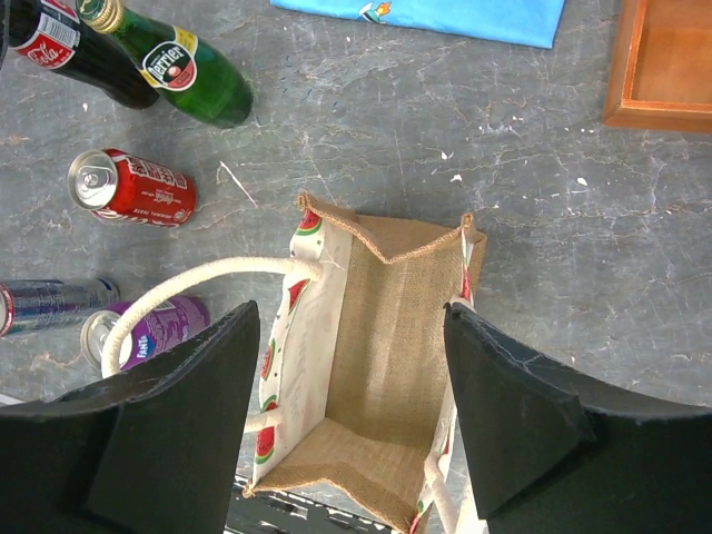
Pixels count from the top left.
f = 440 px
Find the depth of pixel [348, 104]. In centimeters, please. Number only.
44.1
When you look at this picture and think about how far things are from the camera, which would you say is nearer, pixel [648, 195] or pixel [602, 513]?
pixel [602, 513]
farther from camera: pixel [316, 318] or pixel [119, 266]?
pixel [119, 266]
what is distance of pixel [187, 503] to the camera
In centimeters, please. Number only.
8.5
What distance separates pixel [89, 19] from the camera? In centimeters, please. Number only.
29.7
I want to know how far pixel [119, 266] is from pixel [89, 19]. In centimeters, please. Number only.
28.6
